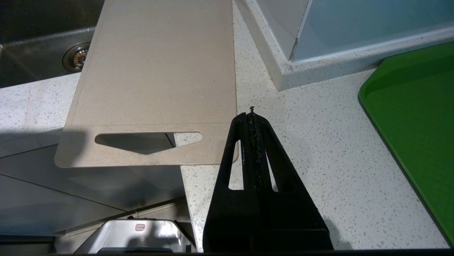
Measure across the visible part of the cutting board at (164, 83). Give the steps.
True size ≈ 24.7 cm
Opposite edges: (78, 83), (234, 83)
Size in the image = 234 - 78 = 156 px
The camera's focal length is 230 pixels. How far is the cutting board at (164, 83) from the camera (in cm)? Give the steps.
Depth = focal length × true size / size in the image = 230 × 24.7 / 156 = 36.4 cm
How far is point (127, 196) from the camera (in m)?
0.801
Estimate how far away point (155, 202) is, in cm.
96.7
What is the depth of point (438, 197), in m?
0.273
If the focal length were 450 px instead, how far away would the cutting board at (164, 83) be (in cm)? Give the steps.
Depth = focal length × true size / size in the image = 450 × 24.7 / 156 = 71.2 cm
